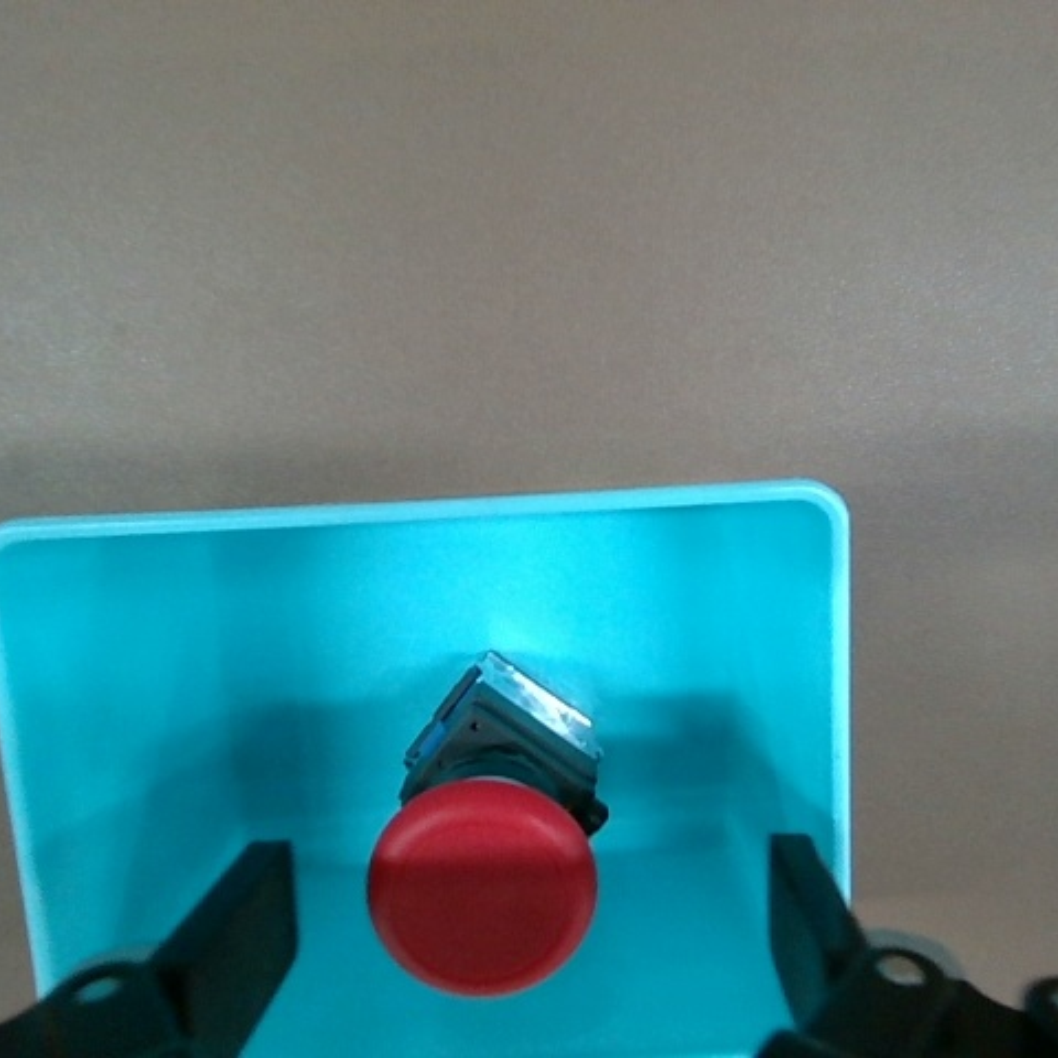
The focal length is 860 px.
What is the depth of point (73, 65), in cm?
18.9
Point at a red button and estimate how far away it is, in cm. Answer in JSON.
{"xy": [481, 880], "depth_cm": 13.9}
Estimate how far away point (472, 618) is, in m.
0.21
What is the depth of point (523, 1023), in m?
0.17
